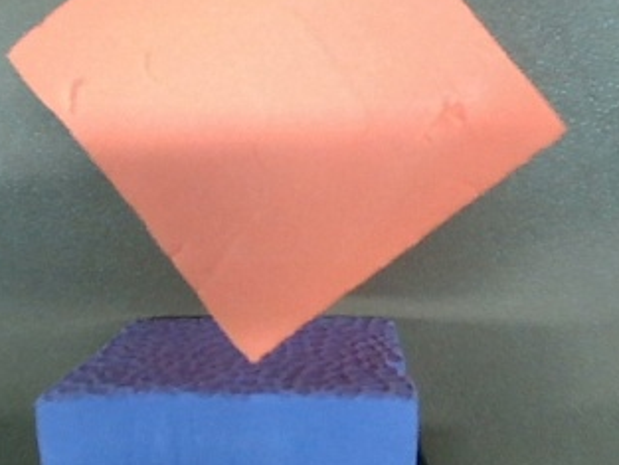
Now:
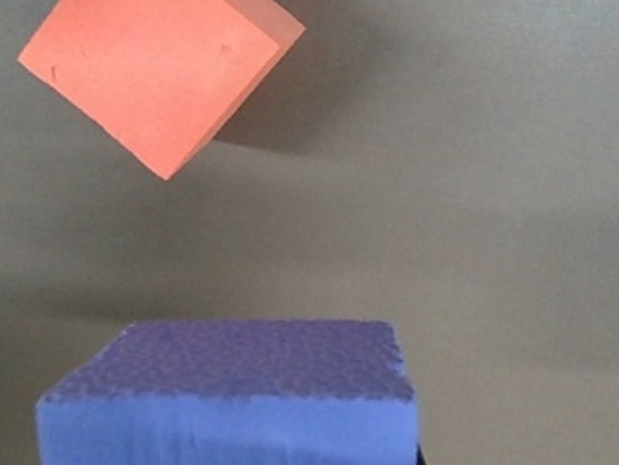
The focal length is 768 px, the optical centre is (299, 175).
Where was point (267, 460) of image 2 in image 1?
moved
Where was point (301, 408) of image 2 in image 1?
moved
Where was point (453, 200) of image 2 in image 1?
out of view
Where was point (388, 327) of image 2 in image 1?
moved
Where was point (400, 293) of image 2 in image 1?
out of view
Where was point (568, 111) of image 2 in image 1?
out of view
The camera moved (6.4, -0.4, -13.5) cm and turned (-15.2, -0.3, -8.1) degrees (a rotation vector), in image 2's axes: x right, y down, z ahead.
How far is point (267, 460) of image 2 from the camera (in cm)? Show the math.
In image 1: it moved, so can't triangulate
Estimated depth ~ 11.8 cm
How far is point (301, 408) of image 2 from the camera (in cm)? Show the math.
In image 1: it moved, so can't triangulate
Estimated depth ~ 11.6 cm
